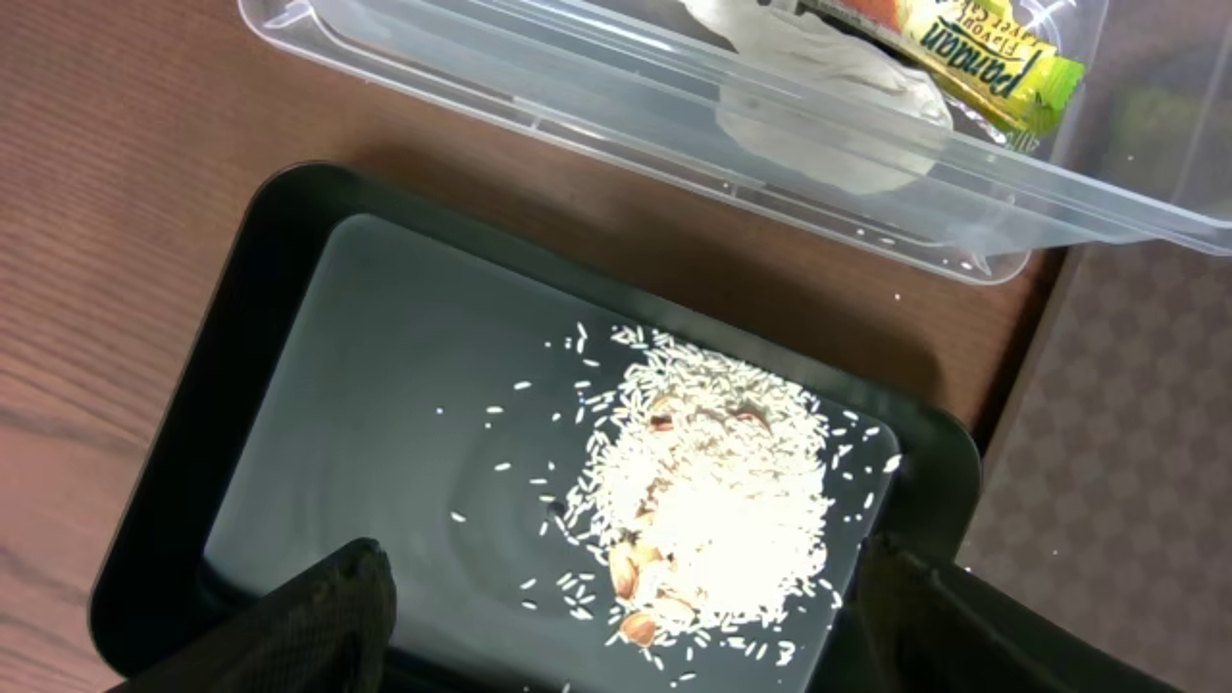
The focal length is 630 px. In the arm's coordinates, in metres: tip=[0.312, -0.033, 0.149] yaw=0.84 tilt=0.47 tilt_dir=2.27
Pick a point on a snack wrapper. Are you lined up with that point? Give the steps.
Snack wrapper: at (990, 60)
Going straight down, the gripper lands at: (591, 436)
Error right in the picture ≈ 0.153 m
Error up in the picture ≈ 0.148 m
Picture right, in the arm's axes = (cos(yaw), sin(yaw)) = (cos(0.84), sin(0.84)) = (0.667, 0.745)
Picture up, in the arm's axes = (-sin(yaw), cos(yaw)) = (-0.745, 0.667)
Move = error right × picture right + error up × picture up = 0.153 × (0.667, 0.745) + 0.148 × (-0.745, 0.667) = (-0.008, 0.213) m
Target = tip + move = (0.312, -0.033) + (-0.008, 0.213) = (0.304, 0.180) m
Length of the move = √((-0.008)² + 0.213²) = 0.213 m
Lined up (within 0.02 m)? 0.213 ≥ 0.02, so no
